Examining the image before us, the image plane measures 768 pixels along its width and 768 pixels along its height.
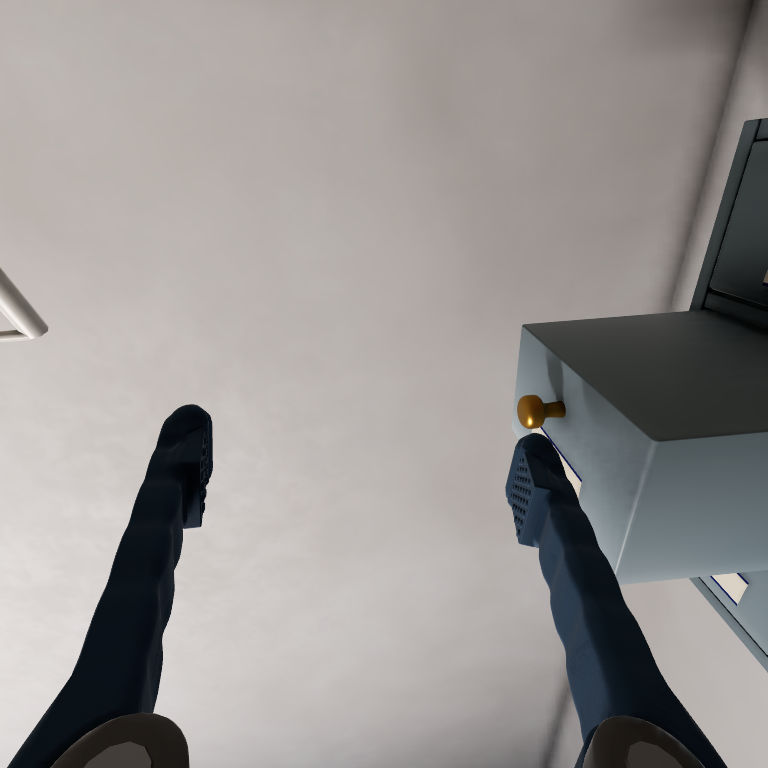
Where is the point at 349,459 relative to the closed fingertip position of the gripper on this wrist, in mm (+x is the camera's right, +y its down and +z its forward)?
(-44, 83, 427)

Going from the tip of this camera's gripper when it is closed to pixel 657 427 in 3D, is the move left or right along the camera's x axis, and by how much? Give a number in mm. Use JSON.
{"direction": "right", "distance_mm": 111}

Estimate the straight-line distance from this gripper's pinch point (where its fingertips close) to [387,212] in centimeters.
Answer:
35.4

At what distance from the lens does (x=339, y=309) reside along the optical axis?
0.498 m

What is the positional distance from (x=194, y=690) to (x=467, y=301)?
0.954 metres

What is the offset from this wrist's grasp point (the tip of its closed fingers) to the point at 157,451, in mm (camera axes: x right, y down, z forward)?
(-67, -7, -40)

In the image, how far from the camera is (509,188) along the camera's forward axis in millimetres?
449

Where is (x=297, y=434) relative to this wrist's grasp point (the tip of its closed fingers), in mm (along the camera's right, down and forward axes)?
(-115, 42, 401)

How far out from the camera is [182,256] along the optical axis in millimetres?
457

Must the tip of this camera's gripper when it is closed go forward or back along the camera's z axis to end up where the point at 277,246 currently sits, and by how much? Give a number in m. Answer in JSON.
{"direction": "forward", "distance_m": 0.285}

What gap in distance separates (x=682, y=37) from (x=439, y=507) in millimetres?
632

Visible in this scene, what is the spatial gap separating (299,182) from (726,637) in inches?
28.27

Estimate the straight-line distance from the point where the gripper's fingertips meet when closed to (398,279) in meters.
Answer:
0.349

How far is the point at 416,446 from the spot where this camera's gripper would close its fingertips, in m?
0.433

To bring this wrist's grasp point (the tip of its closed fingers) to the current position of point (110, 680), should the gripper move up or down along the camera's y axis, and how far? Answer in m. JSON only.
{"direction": "down", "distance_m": 0.019}

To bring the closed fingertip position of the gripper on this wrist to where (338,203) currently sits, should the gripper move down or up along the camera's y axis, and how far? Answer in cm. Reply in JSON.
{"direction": "up", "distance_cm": 22.7}

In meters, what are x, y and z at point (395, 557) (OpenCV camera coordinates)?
(0.020, 0.301, 0.704)

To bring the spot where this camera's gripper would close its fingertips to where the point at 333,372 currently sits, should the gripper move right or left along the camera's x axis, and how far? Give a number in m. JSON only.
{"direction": "left", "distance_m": 0.059}

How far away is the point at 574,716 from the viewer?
3.005ft

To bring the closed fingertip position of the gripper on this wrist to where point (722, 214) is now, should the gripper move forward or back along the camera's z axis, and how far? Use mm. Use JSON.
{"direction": "forward", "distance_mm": 73}
